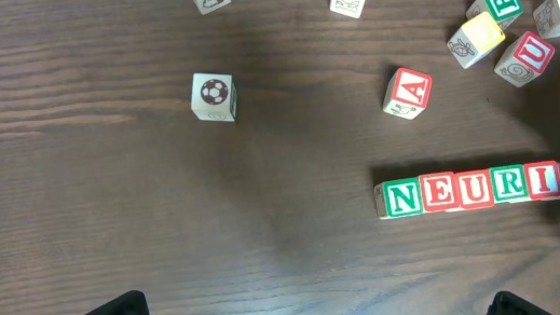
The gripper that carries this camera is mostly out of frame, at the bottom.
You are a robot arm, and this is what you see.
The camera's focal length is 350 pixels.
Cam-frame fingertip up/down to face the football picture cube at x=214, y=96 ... up
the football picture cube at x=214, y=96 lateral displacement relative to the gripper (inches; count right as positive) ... -3.1
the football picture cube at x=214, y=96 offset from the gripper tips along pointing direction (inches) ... 8.1
